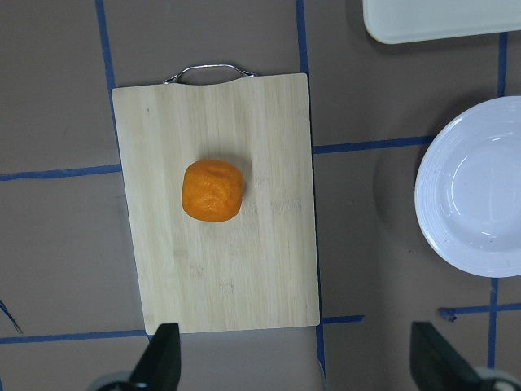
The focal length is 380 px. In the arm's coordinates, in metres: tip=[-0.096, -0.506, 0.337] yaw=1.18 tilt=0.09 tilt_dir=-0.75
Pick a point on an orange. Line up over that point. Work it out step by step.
Orange: pixel (214, 182)
Where the gripper would land: (280, 194)
Gap right in the image ≈ -0.074 m
Gap up in the image ≈ 0.025 m
Image right, in the arm's axes = (cos(yaw), sin(yaw)) = (cos(1.18), sin(1.18)) = (0.381, 0.925)
Image up, in the arm's axes = (-sin(yaw), cos(yaw)) = (-0.925, 0.381)
Move = gap right * image right + gap up * image up = -0.074 * (0.381, 0.925) + 0.025 * (-0.925, 0.381) = (-0.051, -0.059) m
New position = tip + move = (-0.096, -0.506) + (-0.051, -0.059) = (-0.147, -0.565) m
Distance to move = sqrt((-0.051)^2 + (-0.059)^2) = 0.078 m
Lined up before the move (within 0.02 m)? 0.078 >= 0.02, so no
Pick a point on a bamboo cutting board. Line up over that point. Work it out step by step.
Bamboo cutting board: pixel (241, 273)
Where the gripper would land: (280, 194)
Gap right in the image ≈ -0.052 m
Gap up in the image ≈ -0.107 m
Image right, in the arm's axes = (cos(yaw), sin(yaw)) = (cos(1.18), sin(1.18)) = (0.381, 0.925)
Image up, in the arm's axes = (-sin(yaw), cos(yaw)) = (-0.925, 0.381)
Move = gap right * image right + gap up * image up = -0.052 * (0.381, 0.925) + (-0.107) * (-0.925, 0.381) = (0.079, -0.089) m
New position = tip + move = (-0.096, -0.506) + (0.079, -0.089) = (-0.017, -0.595) m
Distance to move = sqrt(0.079^2 + (-0.089)^2) = 0.119 m
Lined up before the move (within 0.02 m)? 0.119 >= 0.02, so no
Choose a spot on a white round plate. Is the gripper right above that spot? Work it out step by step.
White round plate: pixel (467, 191)
Where the gripper would land: (280, 194)
Gap right in the image ≈ 0.238 m
Gap up in the image ≈ 0.001 m
Image right, in the arm's axes = (cos(yaw), sin(yaw)) = (cos(1.18), sin(1.18)) = (0.381, 0.925)
Image up, in the arm's axes = (-sin(yaw), cos(yaw)) = (-0.925, 0.381)
Move = gap right * image right + gap up * image up = 0.238 * (0.381, 0.925) + 0.001 * (-0.925, 0.381) = (0.090, 0.221) m
New position = tip + move = (-0.096, -0.506) + (0.090, 0.221) = (-0.006, -0.285) m
Distance to move = sqrt(0.090^2 + 0.221^2) = 0.239 m
Lined up (within 0.02 m)? 0.239 >= 0.02, so no
